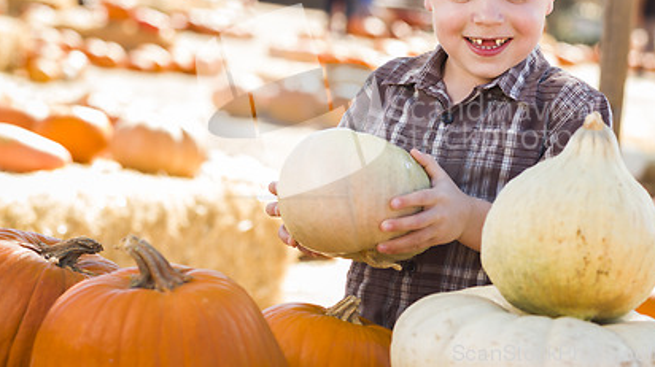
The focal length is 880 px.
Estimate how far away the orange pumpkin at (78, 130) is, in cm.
417.2
